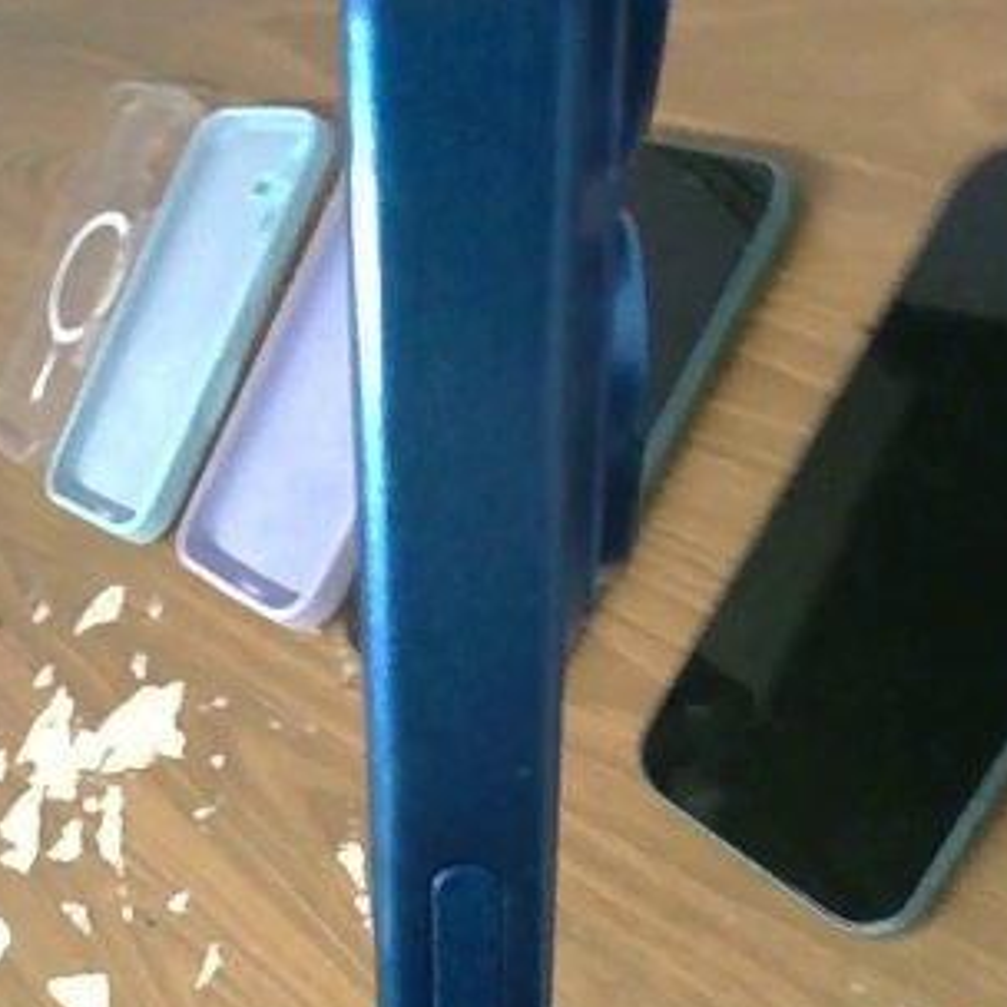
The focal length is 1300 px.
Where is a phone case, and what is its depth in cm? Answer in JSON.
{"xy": [250, 173], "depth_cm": 44.0}
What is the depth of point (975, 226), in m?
0.250
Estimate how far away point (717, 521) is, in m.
0.283
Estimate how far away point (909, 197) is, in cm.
27.2
